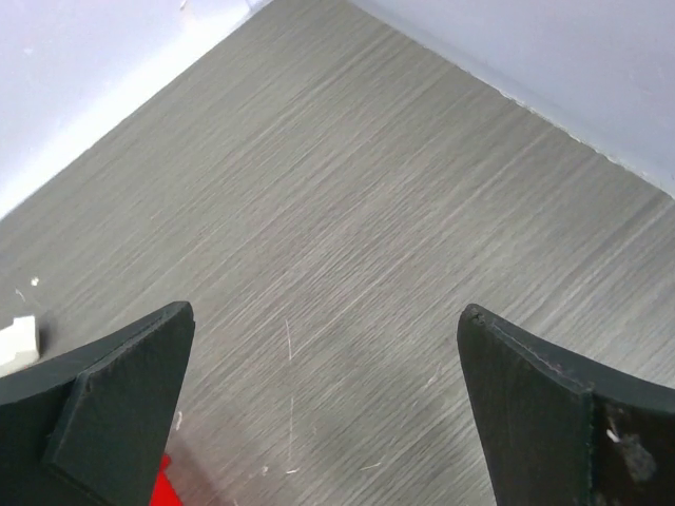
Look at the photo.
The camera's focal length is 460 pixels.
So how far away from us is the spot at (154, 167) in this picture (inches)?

16.6 in

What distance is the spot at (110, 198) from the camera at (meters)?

0.420 m

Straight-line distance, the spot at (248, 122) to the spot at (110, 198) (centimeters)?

14.7 cm

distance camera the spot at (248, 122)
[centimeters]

41.1 cm

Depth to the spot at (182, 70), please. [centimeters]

47.9 cm

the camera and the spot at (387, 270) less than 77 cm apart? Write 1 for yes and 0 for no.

1

